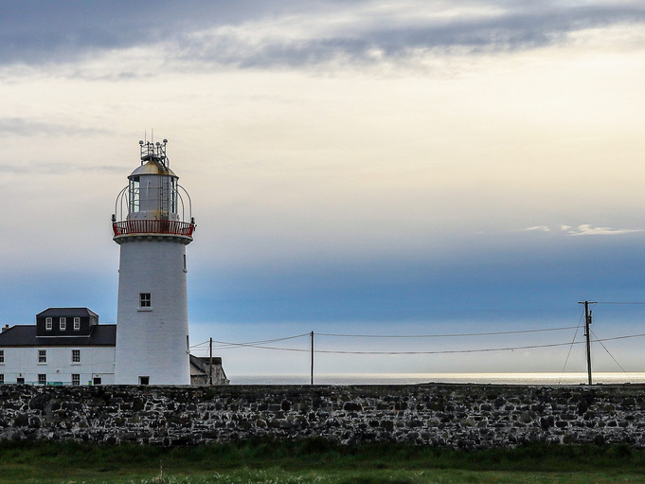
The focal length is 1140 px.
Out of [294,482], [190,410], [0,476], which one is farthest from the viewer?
[190,410]

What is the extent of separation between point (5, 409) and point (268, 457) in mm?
7337

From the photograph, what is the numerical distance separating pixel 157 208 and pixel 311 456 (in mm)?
14803

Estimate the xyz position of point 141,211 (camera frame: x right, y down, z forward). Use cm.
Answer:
(-641, -105, 4069)

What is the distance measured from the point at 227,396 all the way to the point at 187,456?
195 cm

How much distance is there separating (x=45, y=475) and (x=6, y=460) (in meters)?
3.16

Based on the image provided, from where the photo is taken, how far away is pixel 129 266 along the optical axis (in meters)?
40.3

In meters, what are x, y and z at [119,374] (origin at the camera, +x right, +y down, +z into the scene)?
(-7.03, 4.63, 39.87)

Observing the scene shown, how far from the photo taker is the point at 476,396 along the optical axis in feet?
96.0

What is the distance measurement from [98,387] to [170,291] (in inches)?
393

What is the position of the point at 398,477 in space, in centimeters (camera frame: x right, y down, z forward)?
(141, 438, 2111)

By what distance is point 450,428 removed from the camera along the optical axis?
29.3 metres

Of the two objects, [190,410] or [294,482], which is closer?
[294,482]

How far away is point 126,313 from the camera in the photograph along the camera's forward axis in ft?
132

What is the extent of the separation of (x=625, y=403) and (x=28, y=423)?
15.5 metres

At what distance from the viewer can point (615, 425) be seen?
28803mm

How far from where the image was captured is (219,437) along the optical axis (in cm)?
2984

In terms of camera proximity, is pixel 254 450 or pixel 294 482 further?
pixel 254 450

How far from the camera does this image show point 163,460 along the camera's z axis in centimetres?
2834

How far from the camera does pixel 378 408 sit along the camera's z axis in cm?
2945

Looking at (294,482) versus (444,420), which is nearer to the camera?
(294,482)

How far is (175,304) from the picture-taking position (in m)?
40.3

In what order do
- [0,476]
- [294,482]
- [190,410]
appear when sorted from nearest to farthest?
[294,482] < [0,476] < [190,410]
